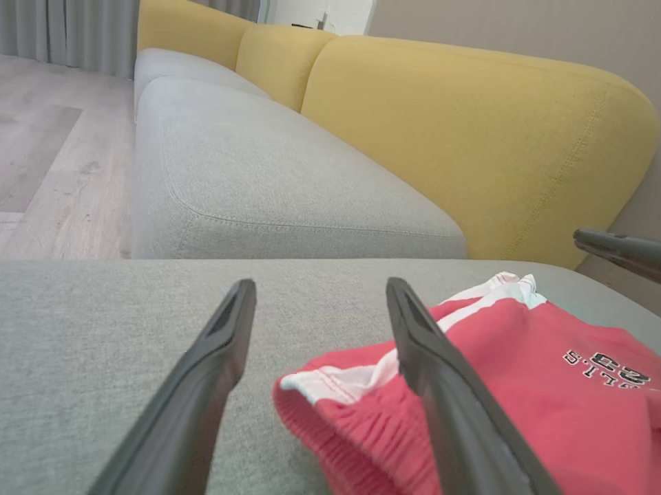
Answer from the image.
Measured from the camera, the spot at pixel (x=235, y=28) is 220 centimeters away.
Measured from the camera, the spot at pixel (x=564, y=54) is 88 centimeters away.
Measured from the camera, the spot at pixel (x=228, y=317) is 8 centimeters away.
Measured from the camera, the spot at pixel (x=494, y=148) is 68 centimeters away.
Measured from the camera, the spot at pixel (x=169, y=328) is 17 centimeters away.
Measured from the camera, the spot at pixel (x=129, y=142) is 146 centimeters away.
